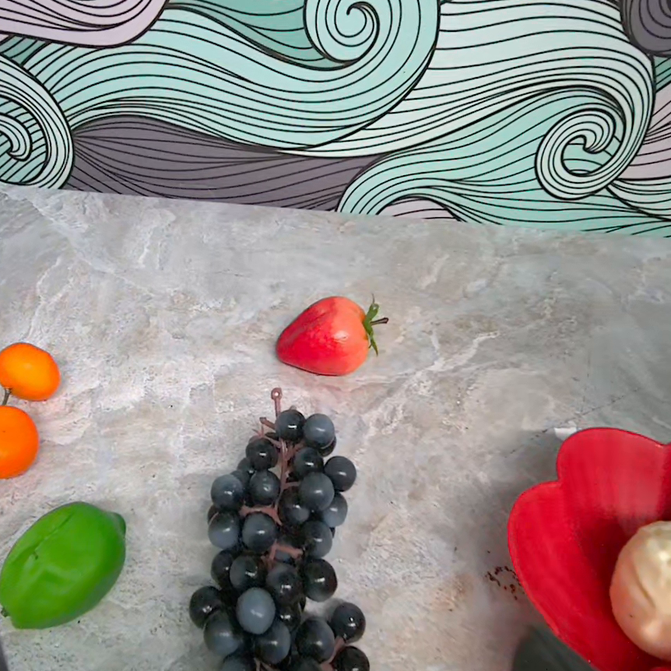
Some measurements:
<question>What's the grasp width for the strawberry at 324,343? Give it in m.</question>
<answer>0.071 metres</answer>
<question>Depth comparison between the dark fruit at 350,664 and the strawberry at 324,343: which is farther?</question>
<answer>The strawberry</answer>
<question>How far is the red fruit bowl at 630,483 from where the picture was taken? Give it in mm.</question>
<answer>325 millimetres</answer>
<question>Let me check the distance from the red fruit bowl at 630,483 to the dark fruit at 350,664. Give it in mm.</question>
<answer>209 millimetres</answer>
